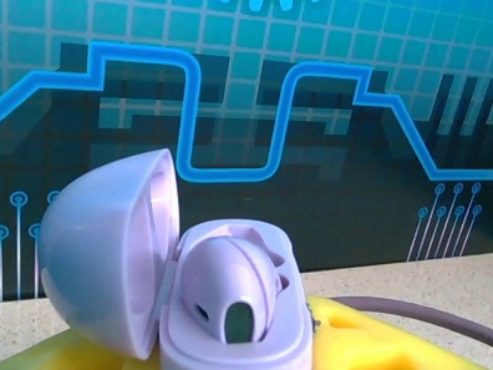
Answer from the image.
Input: To push the pale earbud seen at (232, 288) toward the lid, which side of the pale earbud seen at (232, 288) does my hand go on, right or left, from the camera's view?
Output: right
Input: Loading items starting from the right side of the image, is the lid loaded after or before the pale earbud seen at (232, 288)?
Output: after
